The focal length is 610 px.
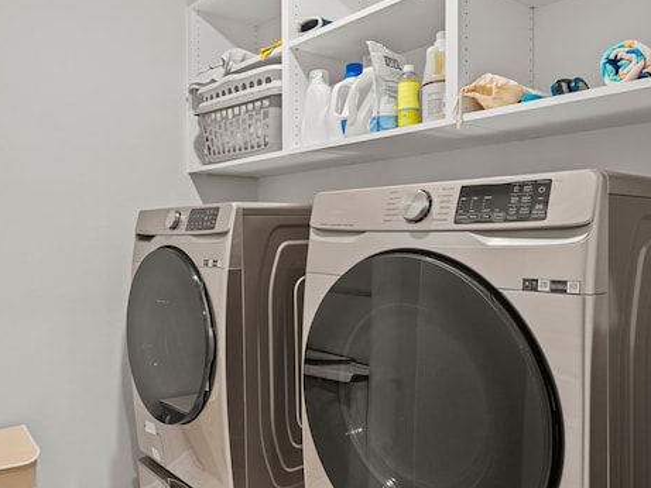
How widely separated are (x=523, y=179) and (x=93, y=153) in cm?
177

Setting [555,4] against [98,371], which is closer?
[555,4]

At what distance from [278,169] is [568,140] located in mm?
1168

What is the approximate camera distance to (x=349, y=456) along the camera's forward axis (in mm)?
1365

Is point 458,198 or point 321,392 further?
point 321,392

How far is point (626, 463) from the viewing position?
1100 mm

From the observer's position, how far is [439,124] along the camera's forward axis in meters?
1.65

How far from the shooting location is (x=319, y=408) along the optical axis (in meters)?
1.43

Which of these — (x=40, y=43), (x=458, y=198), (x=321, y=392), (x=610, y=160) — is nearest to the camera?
(x=458, y=198)

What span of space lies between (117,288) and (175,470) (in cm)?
81

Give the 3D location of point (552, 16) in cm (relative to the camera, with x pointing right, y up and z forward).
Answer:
(66, 66, 180)

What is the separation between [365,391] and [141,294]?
1083mm

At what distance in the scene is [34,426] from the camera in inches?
87.1

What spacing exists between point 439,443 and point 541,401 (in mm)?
230

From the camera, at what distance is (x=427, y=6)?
177cm

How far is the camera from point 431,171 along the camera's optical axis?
2.12m

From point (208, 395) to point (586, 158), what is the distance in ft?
4.18

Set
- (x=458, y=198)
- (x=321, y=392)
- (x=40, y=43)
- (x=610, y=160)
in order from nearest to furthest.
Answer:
(x=458, y=198), (x=321, y=392), (x=610, y=160), (x=40, y=43)

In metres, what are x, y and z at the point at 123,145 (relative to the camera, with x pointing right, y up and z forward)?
(-0.82, 0.40, 2.41)

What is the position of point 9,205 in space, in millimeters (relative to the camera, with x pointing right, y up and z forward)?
(-1152, 141, 2130)

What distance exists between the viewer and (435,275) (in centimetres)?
119

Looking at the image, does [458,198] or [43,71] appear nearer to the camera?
[458,198]

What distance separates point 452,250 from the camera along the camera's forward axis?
119 centimetres
